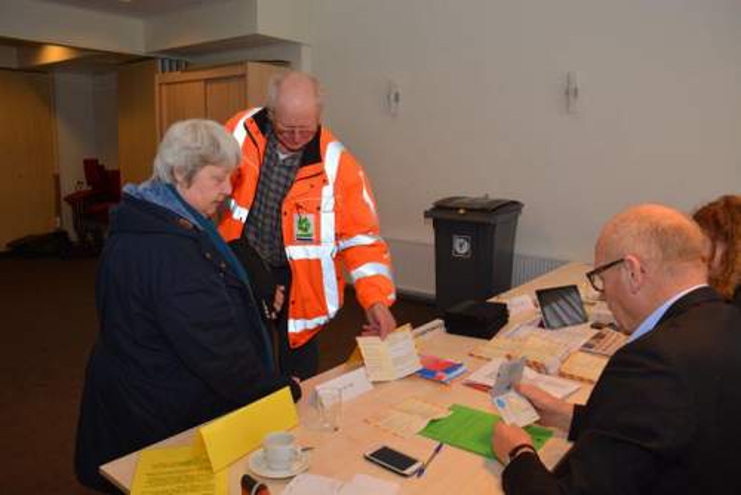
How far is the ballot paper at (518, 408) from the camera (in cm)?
162.5
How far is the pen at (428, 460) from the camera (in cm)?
142.4
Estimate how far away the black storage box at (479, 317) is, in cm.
232.0
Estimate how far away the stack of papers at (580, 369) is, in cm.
196.3
